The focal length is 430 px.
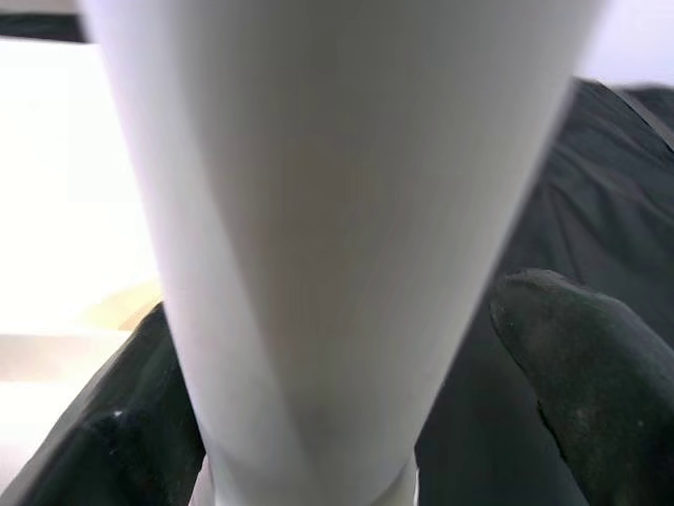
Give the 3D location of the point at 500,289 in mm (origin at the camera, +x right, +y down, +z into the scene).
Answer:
(36, 9, 95)

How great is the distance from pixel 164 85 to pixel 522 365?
3.22 inches

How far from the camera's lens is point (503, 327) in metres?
0.09

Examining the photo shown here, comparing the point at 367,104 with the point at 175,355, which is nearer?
the point at 367,104

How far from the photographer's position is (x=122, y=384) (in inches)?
2.40

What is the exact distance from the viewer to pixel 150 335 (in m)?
0.07

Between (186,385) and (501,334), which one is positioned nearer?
(186,385)

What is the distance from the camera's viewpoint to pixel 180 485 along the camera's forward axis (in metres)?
0.07

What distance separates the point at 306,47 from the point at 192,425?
2.27 inches

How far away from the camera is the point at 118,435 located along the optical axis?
5.7 cm

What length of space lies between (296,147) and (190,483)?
0.06 meters

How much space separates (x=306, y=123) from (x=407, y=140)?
1.1 centimetres

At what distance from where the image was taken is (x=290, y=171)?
4.5 centimetres

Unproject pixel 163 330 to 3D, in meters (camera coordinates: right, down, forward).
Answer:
(-0.028, 0.013, 0.069)

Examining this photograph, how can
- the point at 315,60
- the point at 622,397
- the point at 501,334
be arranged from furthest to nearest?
the point at 501,334, the point at 622,397, the point at 315,60

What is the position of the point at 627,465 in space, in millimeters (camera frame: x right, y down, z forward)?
(41, 31, 60)

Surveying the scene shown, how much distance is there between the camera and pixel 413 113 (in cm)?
4.5

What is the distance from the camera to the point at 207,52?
4.1cm

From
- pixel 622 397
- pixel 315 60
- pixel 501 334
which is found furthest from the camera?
pixel 501 334

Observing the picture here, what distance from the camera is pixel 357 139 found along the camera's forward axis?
0.04 meters

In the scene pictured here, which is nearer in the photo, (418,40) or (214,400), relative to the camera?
(418,40)
